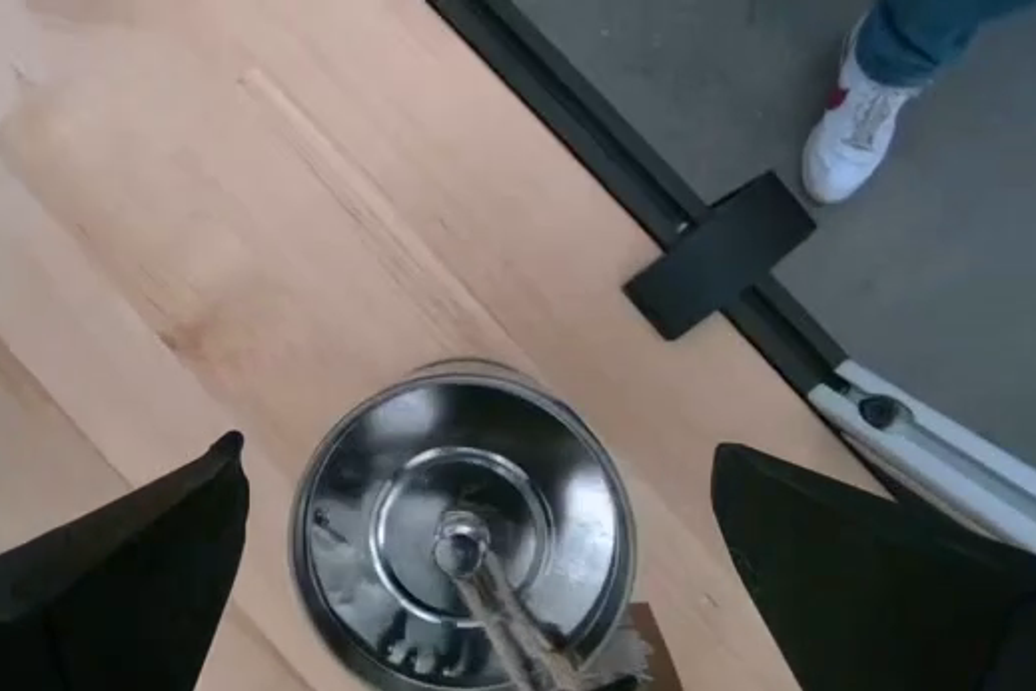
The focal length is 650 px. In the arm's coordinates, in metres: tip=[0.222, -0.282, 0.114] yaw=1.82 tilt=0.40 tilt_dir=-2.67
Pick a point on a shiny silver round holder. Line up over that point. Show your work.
Shiny silver round holder: pixel (462, 530)
Where the gripper would land: (490, 460)
Gap right in the picture: about -0.007 m
Gap up in the picture: about -0.015 m
Picture right, in the arm's axes = (cos(yaw), sin(yaw)) = (cos(1.82), sin(1.82)) = (-0.247, 0.969)
Picture up, in the arm's axes = (-sin(yaw), cos(yaw)) = (-0.969, -0.247)
Move = gap right * picture right + gap up * picture up = -0.007 * (-0.247, 0.969) + (-0.015) * (-0.969, -0.247) = (0.016, -0.003) m
Target = tip + move = (0.222, -0.282) + (0.016, -0.003) = (0.238, -0.285) m
Length of the move = sqrt(0.016^2 + (-0.003)^2) = 0.016 m
Already lined up (within 0.02 m)? 0.016 < 0.02, so yes
